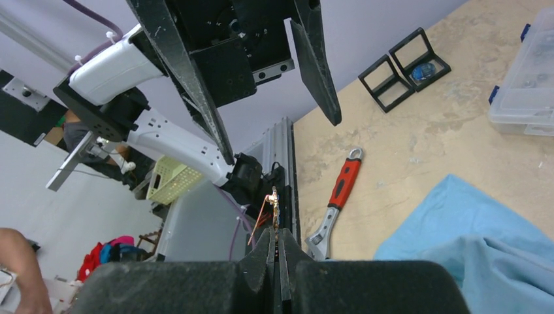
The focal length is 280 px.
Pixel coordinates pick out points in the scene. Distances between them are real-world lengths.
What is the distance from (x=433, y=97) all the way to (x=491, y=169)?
19.0 centimetres

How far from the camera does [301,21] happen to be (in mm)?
188

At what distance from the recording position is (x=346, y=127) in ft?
2.115

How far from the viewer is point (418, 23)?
651mm

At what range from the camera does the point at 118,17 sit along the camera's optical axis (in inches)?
25.88

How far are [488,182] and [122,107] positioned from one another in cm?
56.5

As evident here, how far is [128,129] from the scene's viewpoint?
484mm

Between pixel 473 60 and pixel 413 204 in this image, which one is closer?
pixel 413 204

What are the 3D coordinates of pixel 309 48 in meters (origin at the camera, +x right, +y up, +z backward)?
(0.018, 0.075, -0.188)

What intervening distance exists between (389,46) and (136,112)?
585mm

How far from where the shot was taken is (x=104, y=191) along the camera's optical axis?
9.161 feet

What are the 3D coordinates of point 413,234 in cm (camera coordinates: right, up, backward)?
(18.7, -10.5, -40.3)

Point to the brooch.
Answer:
(274, 204)

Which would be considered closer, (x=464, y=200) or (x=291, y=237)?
(x=291, y=237)

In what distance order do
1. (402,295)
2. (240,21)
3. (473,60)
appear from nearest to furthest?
(402,295) < (240,21) < (473,60)

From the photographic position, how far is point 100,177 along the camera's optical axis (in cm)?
284.4

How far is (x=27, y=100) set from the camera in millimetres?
1042

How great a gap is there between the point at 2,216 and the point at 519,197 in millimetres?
3121
